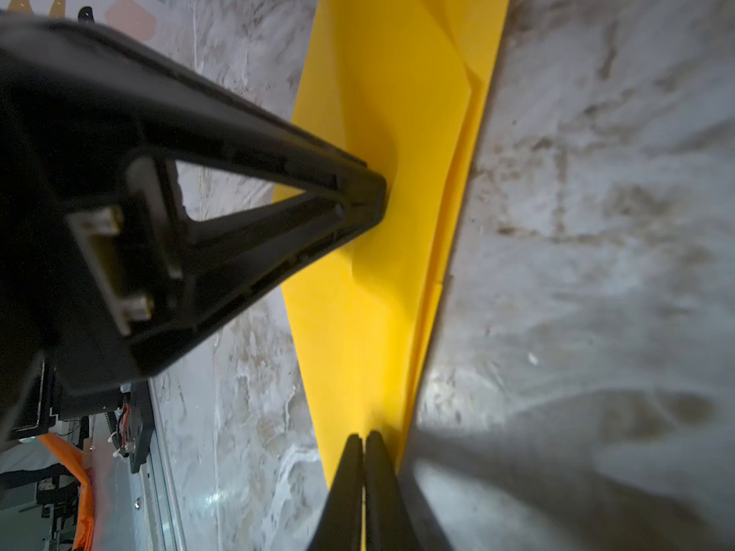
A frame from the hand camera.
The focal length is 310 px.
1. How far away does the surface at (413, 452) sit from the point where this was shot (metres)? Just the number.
0.088
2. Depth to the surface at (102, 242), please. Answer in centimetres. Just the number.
5.9
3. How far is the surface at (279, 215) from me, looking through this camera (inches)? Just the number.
3.9
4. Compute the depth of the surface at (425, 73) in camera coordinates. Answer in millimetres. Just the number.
90
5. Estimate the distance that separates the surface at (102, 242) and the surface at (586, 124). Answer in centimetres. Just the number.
9.9
